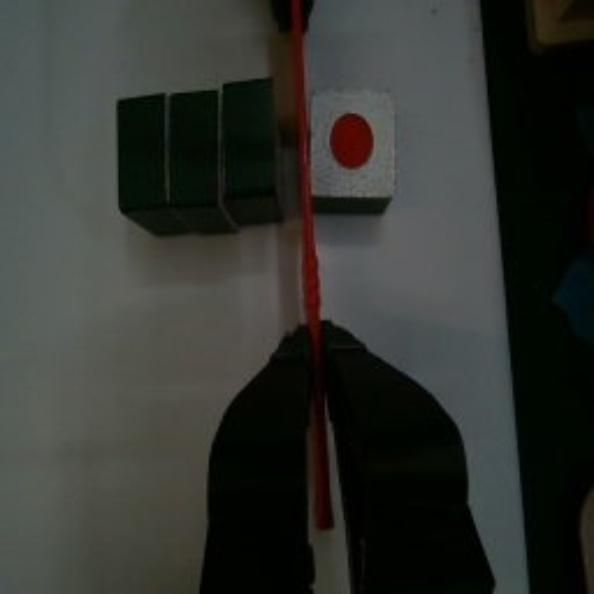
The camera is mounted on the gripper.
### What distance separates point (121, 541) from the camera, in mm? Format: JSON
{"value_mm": 168}

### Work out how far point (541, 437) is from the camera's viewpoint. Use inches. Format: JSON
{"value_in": 6.3}

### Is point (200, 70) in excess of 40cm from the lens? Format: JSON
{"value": false}

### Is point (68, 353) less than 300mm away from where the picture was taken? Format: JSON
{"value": true}

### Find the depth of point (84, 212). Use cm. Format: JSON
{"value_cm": 18.1}

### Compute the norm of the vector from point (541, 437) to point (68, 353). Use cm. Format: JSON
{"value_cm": 22.3}

